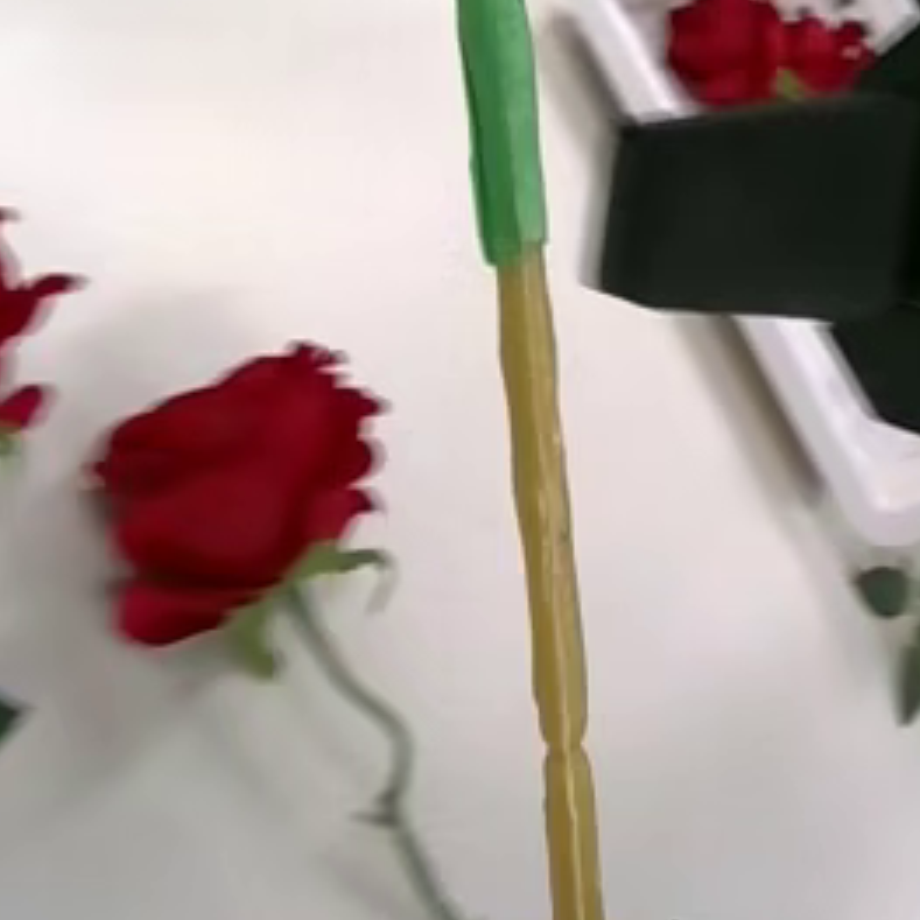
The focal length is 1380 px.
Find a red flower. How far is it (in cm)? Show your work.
Position in the image: (204, 508)
Opposite edges: (119, 549), (366, 426)
Apparent span = sqrt((366 - 119)^2 + (549 - 426)^2) = 276 px
Real span ≈ 7.6 cm
Depth = focal length * real span / apparent span = 1380 * 7.6 / 276 = 38.0 cm
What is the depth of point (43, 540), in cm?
38.0
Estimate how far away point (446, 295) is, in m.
0.571
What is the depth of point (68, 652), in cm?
37.3
